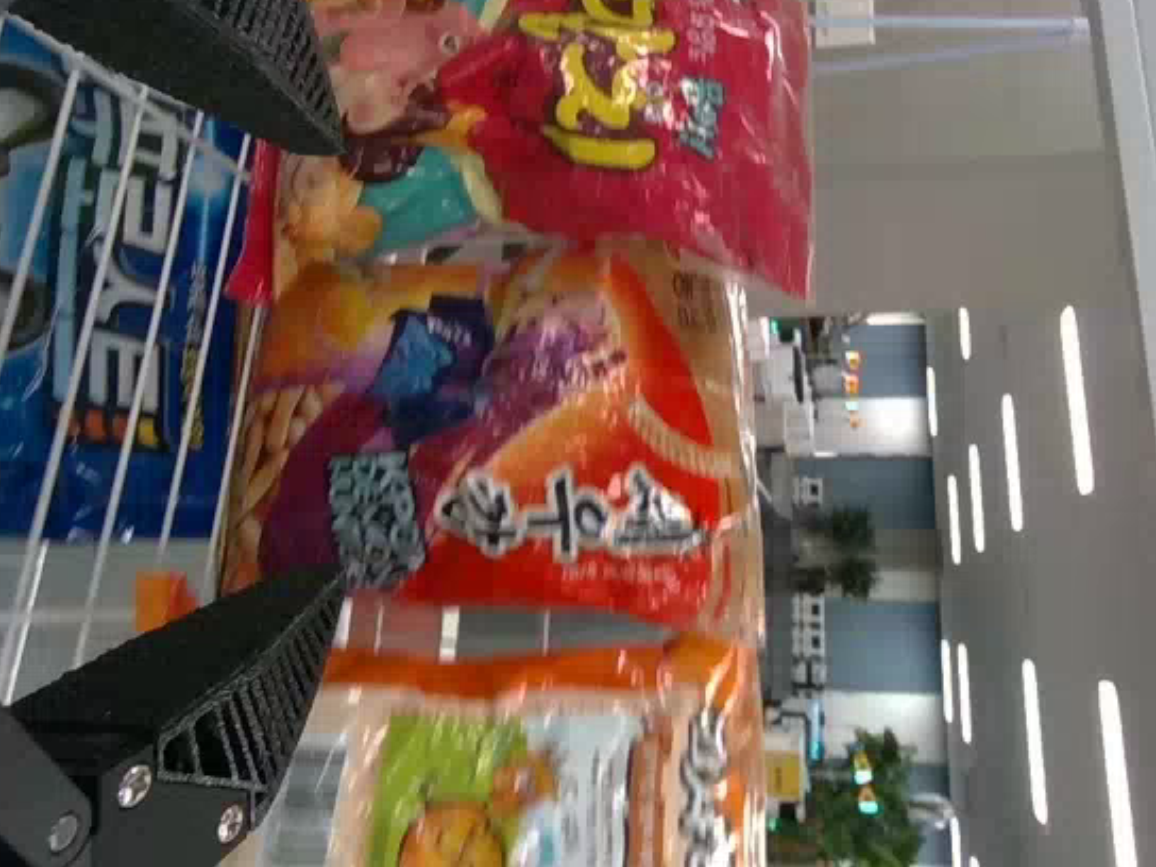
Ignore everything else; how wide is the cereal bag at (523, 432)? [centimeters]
12.3 cm
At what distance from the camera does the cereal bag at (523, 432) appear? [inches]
11.4 in
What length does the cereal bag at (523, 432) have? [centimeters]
18.5 cm
